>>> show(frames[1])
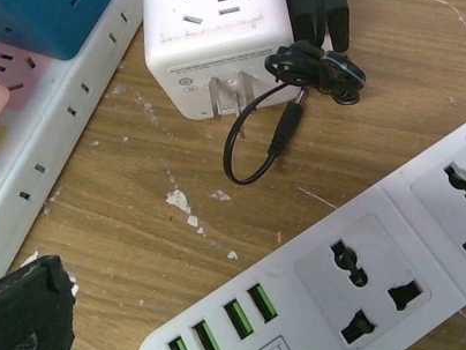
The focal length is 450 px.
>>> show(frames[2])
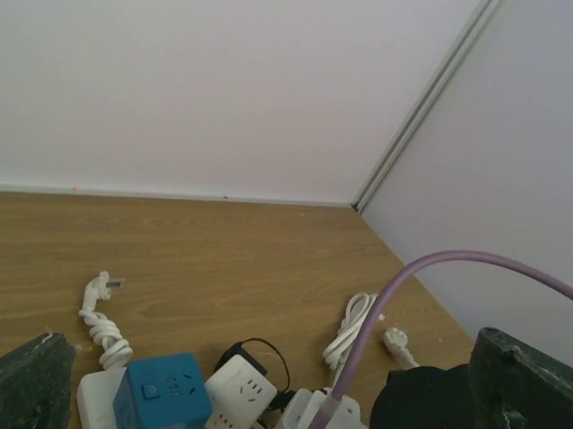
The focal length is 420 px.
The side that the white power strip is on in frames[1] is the right.
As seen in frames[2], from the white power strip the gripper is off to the right.
